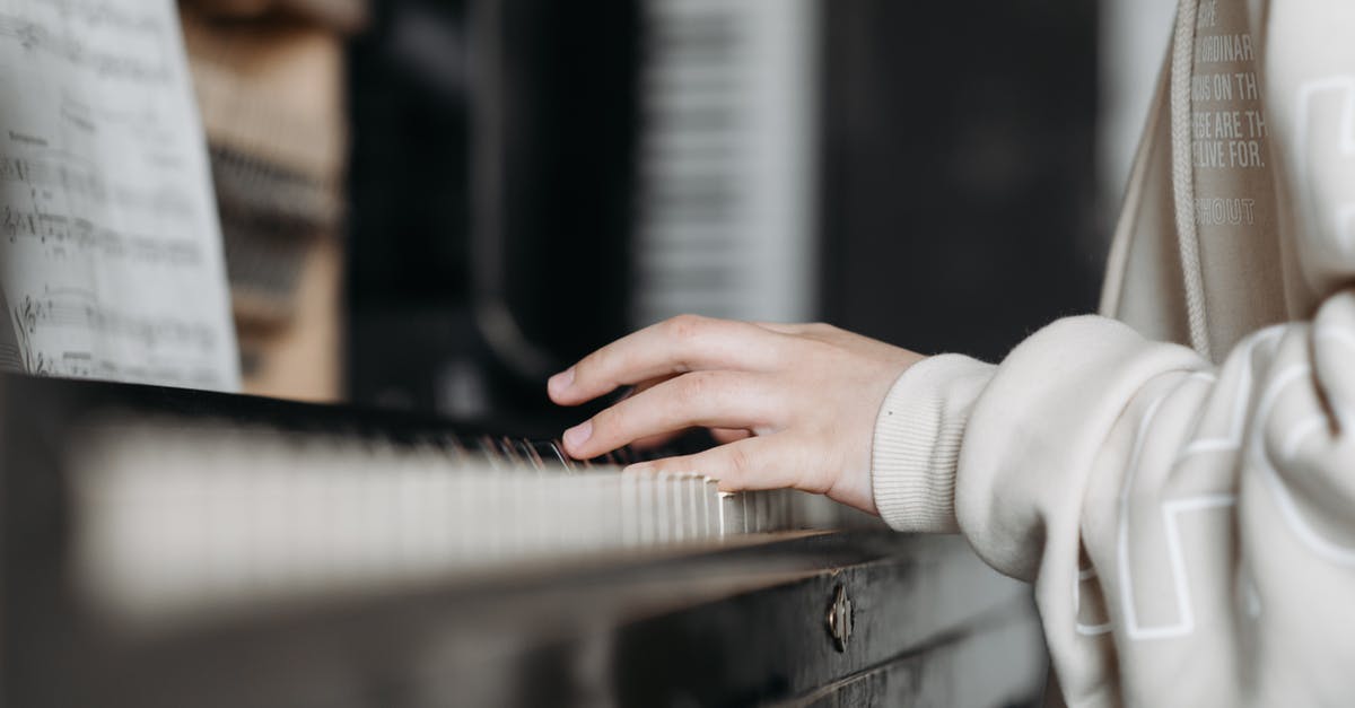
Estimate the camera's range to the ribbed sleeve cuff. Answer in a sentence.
Looking through the camera, the ribbed sleeve cuff is about 882 mm away.
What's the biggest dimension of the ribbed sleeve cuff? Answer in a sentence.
From one end to the other, the ribbed sleeve cuff is roughly 80 mm.
